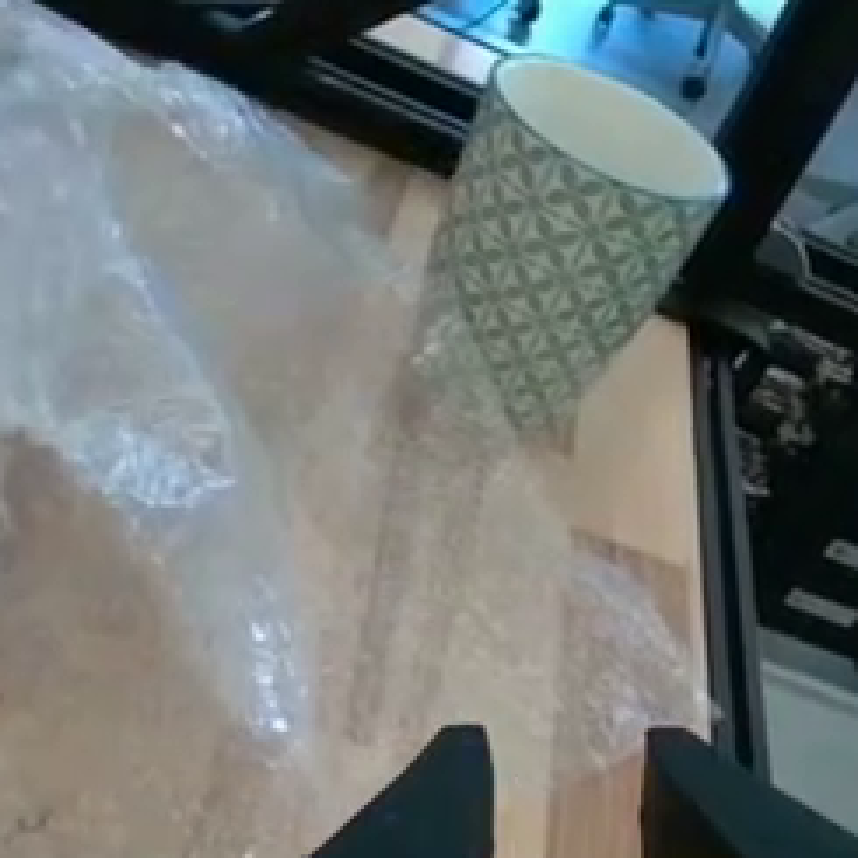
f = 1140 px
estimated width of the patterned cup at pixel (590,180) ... 75 millimeters.
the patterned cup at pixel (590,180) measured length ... 105 millimeters.
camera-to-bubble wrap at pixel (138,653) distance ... 290 millimeters.
